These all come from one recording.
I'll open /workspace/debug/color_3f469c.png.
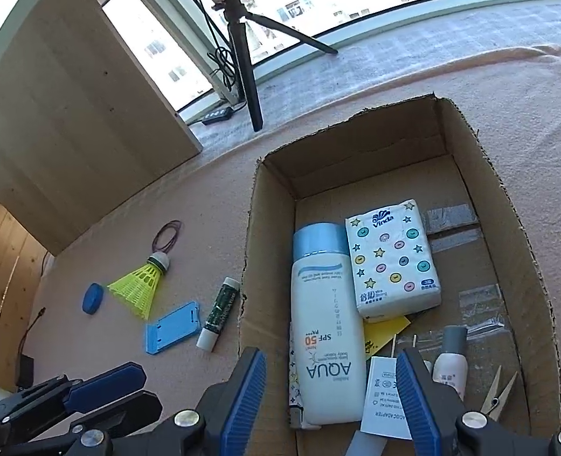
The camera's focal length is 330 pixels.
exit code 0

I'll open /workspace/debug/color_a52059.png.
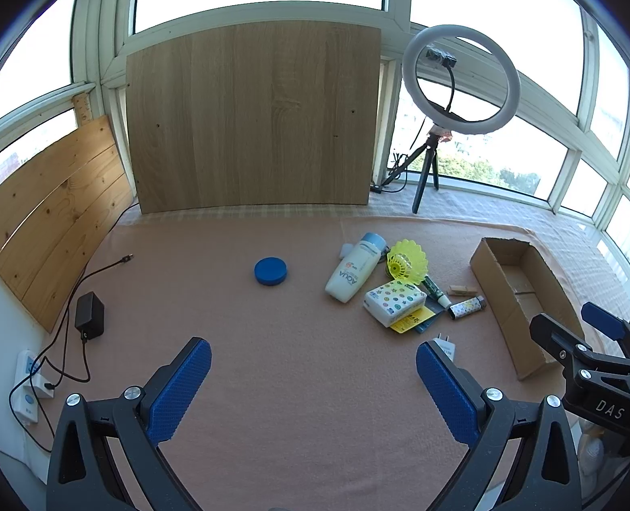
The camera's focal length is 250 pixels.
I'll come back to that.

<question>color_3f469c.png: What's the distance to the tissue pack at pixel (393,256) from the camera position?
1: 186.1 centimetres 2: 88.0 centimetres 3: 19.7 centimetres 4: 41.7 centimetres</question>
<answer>3</answer>
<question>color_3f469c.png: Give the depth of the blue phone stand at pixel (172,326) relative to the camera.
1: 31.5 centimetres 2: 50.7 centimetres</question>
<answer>1</answer>
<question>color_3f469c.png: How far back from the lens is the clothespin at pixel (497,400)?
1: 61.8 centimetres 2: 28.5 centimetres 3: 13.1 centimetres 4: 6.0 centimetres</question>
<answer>3</answer>
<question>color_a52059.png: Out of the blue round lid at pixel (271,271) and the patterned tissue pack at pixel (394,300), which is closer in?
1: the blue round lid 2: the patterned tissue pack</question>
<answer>2</answer>
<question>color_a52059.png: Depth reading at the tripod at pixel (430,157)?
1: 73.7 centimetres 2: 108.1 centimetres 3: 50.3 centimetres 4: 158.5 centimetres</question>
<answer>3</answer>
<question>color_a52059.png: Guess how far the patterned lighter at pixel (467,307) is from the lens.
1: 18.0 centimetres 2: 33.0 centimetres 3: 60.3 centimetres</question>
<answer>2</answer>
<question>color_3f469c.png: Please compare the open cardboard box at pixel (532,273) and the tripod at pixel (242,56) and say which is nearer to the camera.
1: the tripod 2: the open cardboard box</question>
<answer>2</answer>
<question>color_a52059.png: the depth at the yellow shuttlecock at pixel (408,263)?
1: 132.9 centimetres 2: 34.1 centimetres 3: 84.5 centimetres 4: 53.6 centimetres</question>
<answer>2</answer>
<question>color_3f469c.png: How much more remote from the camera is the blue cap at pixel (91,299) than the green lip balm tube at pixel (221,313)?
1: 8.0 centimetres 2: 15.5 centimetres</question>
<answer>2</answer>
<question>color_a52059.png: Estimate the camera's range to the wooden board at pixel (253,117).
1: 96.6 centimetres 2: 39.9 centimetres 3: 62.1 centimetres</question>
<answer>2</answer>
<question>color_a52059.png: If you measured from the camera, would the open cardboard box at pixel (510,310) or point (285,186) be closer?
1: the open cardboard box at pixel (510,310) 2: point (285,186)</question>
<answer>1</answer>
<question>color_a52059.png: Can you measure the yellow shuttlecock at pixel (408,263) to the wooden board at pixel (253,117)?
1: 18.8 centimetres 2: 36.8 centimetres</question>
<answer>2</answer>
